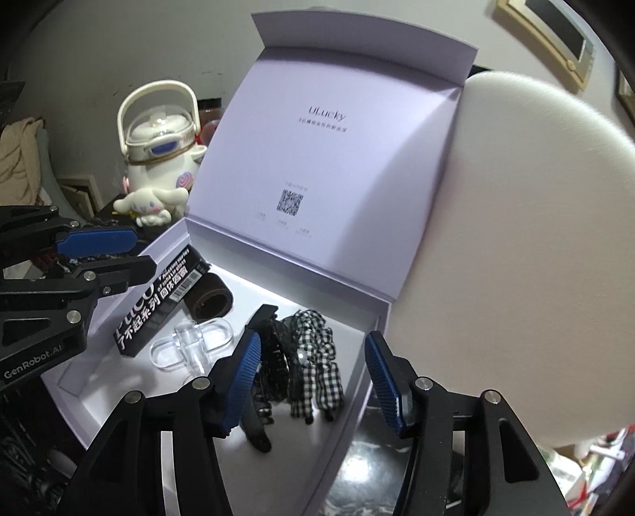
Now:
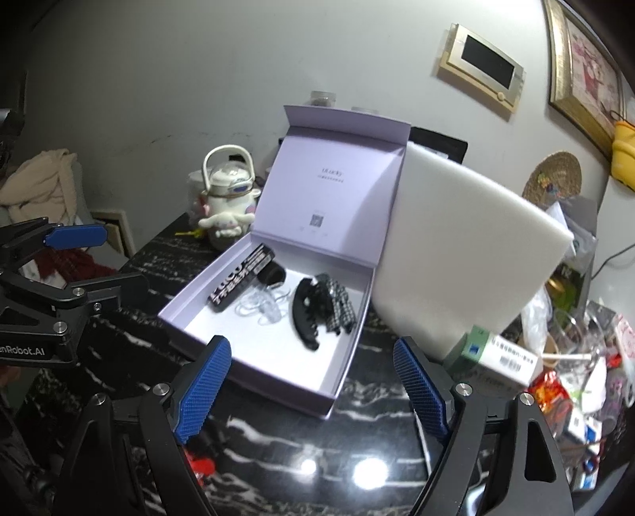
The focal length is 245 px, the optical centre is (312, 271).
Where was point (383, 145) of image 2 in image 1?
[425, 79]
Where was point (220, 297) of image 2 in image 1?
[125, 338]
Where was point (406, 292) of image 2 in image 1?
[442, 368]
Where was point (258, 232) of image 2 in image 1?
[195, 219]
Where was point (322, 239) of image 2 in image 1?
[299, 239]
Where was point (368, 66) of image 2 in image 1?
out of view
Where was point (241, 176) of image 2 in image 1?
[168, 126]
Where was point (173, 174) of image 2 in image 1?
hidden
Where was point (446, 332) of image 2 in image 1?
hidden
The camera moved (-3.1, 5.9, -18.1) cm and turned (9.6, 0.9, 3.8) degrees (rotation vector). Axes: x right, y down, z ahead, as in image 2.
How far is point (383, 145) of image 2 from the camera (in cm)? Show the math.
Same point in image 1: (425, 79)
Lens distortion: too large to triangulate
Depth by eye ≈ 37.3 cm
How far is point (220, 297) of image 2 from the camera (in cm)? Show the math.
Same point in image 1: (125, 338)
Lens distortion: too large to triangulate
Depth by eye ≈ 32.5 cm
